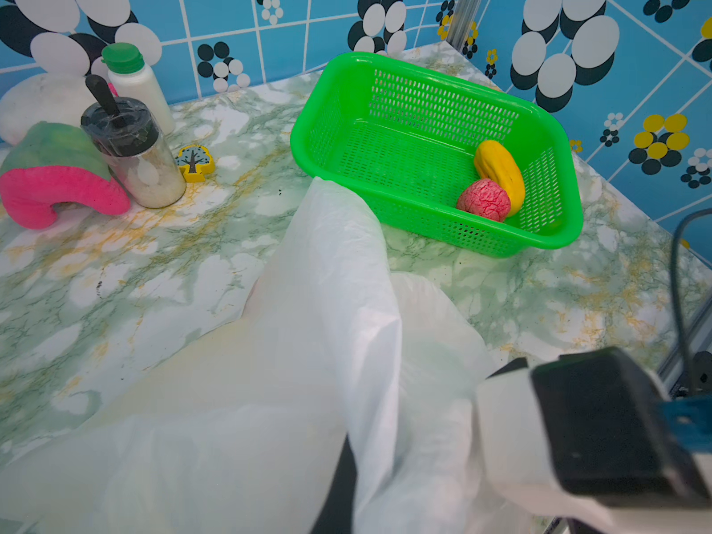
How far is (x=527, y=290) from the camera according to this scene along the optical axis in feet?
1.38

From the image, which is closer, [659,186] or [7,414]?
[7,414]

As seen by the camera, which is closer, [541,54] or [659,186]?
[659,186]

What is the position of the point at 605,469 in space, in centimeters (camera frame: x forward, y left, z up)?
(6.9, -5.7, -4.3)

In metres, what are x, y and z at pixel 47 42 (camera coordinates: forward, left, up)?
(0.385, 0.401, 0.274)

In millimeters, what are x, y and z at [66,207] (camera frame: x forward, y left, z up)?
(383, 364, 72)

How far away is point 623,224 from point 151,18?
81.2cm

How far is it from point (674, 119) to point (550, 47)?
0.856 feet

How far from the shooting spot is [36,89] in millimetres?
357

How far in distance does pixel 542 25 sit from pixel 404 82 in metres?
0.38

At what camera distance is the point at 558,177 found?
40.8cm

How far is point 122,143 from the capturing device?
12.28 inches

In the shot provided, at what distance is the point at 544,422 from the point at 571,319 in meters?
0.41

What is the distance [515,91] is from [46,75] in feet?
2.77

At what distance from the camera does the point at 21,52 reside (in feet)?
1.25

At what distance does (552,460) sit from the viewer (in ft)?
0.25

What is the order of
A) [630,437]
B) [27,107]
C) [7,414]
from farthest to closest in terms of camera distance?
[27,107], [7,414], [630,437]

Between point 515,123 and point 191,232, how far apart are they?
51.4cm

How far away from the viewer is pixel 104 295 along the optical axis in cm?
34.4

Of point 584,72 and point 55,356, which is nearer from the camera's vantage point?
point 55,356

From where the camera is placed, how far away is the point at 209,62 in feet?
1.63

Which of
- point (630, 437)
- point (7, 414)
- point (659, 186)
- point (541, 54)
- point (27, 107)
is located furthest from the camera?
point (541, 54)

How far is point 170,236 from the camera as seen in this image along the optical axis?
0.39m
